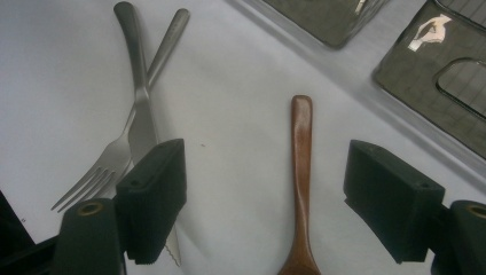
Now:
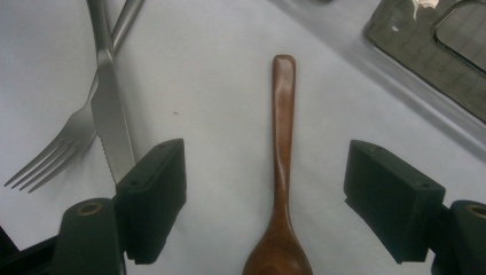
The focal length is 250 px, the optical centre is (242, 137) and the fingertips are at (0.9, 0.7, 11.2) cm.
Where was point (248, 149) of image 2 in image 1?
[270, 181]
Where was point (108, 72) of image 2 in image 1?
[144, 106]
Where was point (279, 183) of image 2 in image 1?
[299, 213]
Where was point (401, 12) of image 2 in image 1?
[405, 60]
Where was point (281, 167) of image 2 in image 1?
[301, 198]
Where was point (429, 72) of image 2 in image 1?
[433, 113]
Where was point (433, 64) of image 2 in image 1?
[436, 106]
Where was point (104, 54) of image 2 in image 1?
[142, 91]
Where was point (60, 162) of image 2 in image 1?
[97, 189]
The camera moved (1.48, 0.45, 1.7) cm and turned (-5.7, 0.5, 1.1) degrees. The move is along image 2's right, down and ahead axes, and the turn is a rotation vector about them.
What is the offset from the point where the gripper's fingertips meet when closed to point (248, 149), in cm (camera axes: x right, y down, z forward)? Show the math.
In image 1: (270, 181)
Lens distortion: small
Corrected for the turn = (270, 181) rotated by (5.7, -0.5, -1.1) degrees = (268, 155)
Disparity in x = 268 - 248 = 20 px
Pixels from centre = 268 - 242 = 26 px
Depth = (focal length * move right - pixels from centre * move ahead) / disparity = (250 * 1.48 - 26 * 1.7) / 20 = (370 - 44.2) / 20 = 325.8 / 20 = 16.3 cm
Right of the camera = (x - centre x) * depth / focal length = (248 - 242) * 16.3 / 250 = 0.4 cm
Down from the camera = (y - centre y) * depth / focal length = (149 - 137) * 16.3 / 250 = 0.8 cm
From the fingertips = (right, down, depth) - fingertips = (0.4, 0.8, 16.3) - (0.9, 0.7, 11.2) = (-0.5, 0.1, 5.1) cm
If I closed now, would that point be between the fingertips? no
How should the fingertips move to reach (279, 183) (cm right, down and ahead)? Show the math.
In image 1: (299, 213)
Lens distortion: small
Corrected for the turn = (299, 213) rotated by (5.7, -0.5, -1.1) degrees = (297, 185)
Disparity in x = 297 - 279 = 18 px
Pixels from centre = 297 - 242 = 55 px
Depth = (focal length * move right - pixels from centre * move ahead) / disparity = (250 * 1.48 - 55 * 1.7) / 18 = (370 - 93.5) / 18 = 276.5 / 18 = 15.4 cm
Right of the camera = (x - centre x) * depth / focal length = (279 - 242) * 15.4 / 250 = 2.3 cm
Down from the camera = (y - centre y) * depth / focal length = (183 - 137) * 15.4 / 250 = 2.8 cm
From the fingertips = (right, down, depth) - fingertips = (2.3, 2.8, 15.4) - (0.9, 0.7, 11.2) = (1.4, 2.1, 4.2) cm
If I closed now, would that point be between the fingertips? no
